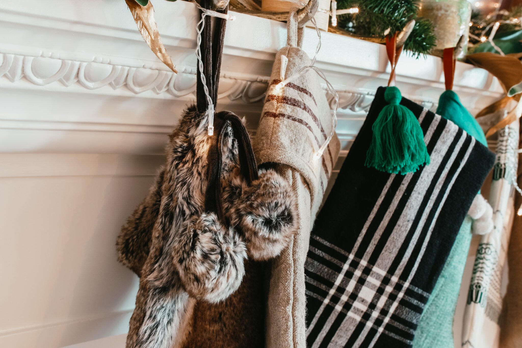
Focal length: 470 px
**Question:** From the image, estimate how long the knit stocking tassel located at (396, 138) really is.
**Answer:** 96 millimeters

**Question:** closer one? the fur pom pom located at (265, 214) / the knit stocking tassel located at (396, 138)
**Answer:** the fur pom pom

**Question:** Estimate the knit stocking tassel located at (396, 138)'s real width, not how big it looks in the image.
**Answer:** 57 millimeters

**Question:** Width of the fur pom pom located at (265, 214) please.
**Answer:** 75 millimeters

